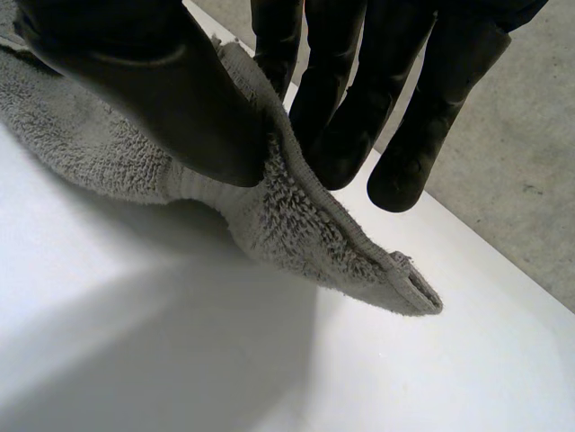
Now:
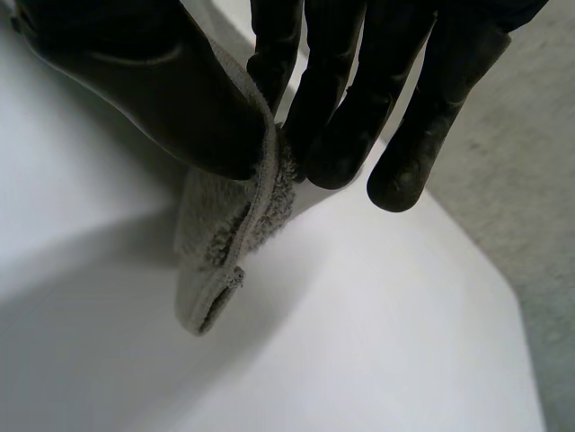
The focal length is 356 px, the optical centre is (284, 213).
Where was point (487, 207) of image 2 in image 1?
[554, 249]
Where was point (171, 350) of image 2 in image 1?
out of view
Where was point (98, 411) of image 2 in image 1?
out of view
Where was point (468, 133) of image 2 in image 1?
[519, 175]
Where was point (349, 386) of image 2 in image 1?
out of view
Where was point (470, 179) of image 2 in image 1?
[529, 222]
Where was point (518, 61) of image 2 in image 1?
[563, 98]
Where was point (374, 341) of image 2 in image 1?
out of view
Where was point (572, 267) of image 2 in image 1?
out of view
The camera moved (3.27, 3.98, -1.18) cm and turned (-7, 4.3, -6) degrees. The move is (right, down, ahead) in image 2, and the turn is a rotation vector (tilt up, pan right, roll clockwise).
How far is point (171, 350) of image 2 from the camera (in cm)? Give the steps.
In image 1: out of view, so can't triangulate
Depth ≈ 14.6 cm
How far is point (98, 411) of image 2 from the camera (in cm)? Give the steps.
In image 1: out of view, so can't triangulate
Depth ≈ 11.9 cm
